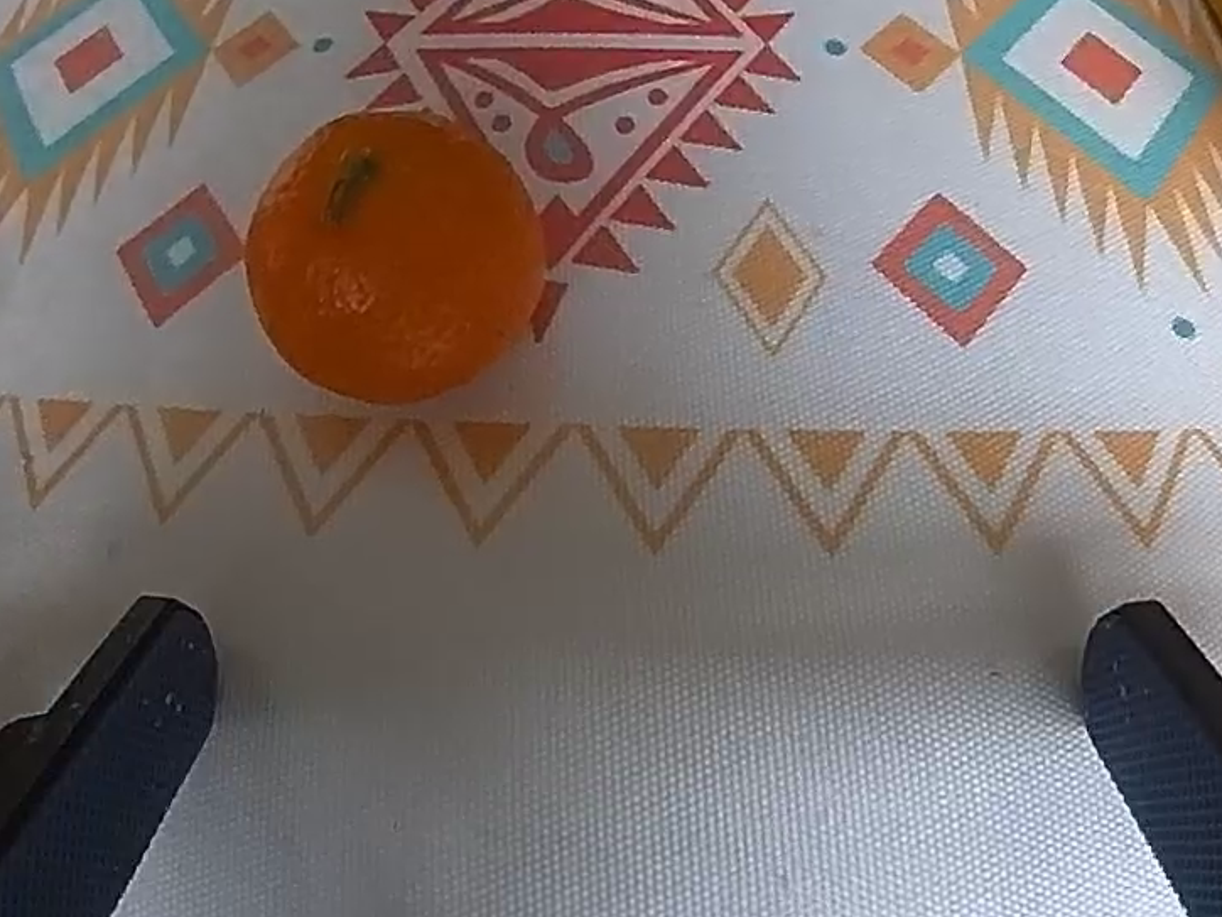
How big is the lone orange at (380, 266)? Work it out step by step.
Real span ≈ 3.5 cm
Endpoints: (278, 353), (507, 161)
Span in pixels = √((507 − 278)² + (353 − 161)²) = 299 px
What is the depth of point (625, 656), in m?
0.113
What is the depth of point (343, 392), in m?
0.121
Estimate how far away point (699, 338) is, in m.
0.136
